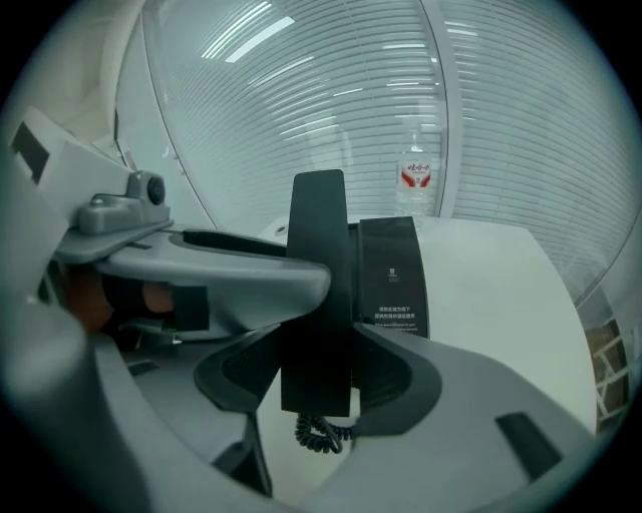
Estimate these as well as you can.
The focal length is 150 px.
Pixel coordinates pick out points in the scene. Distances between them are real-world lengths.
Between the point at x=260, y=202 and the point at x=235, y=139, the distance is 10.2 inches.
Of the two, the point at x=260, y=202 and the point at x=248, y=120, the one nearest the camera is the point at x=248, y=120.
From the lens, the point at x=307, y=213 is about 4.3 inches away.
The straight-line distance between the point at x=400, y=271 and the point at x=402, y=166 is 7.0 inches.
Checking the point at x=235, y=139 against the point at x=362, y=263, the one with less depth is the point at x=362, y=263.
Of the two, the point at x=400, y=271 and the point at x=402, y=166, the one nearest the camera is the point at x=400, y=271.
